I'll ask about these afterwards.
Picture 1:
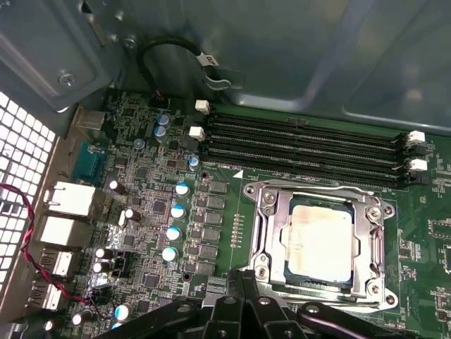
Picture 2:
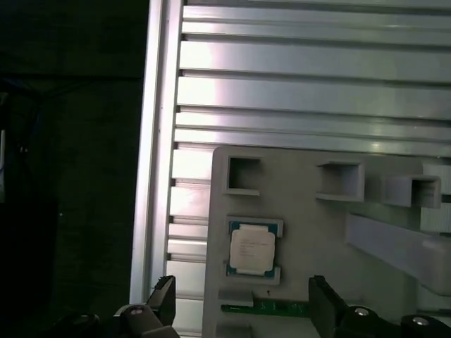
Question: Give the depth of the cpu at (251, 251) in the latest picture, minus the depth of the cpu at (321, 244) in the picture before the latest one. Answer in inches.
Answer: 3.9

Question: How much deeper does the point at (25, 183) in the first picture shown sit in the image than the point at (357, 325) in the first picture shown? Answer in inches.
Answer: 1.8

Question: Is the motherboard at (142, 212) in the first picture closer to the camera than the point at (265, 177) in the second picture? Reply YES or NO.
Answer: YES.

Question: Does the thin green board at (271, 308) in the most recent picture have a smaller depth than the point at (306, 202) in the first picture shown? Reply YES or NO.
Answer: NO.

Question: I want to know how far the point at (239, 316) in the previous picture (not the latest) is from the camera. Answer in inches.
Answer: 3.7

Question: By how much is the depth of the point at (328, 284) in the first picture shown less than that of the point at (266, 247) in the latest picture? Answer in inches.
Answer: 4.0

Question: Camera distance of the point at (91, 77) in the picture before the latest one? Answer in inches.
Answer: 5.7

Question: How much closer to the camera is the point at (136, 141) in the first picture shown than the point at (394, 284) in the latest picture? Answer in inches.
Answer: 3.4

